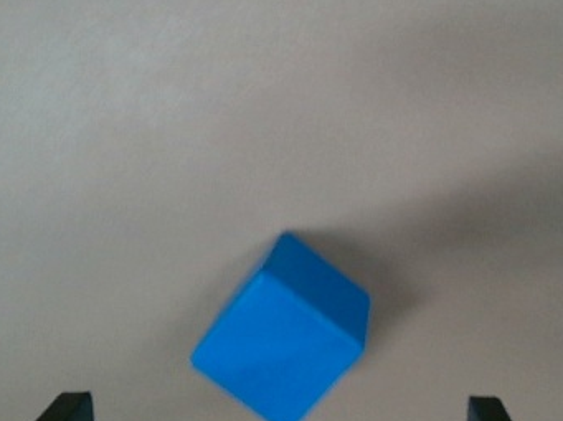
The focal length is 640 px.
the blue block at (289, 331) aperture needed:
4.8 cm
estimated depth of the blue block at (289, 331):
23.3 cm
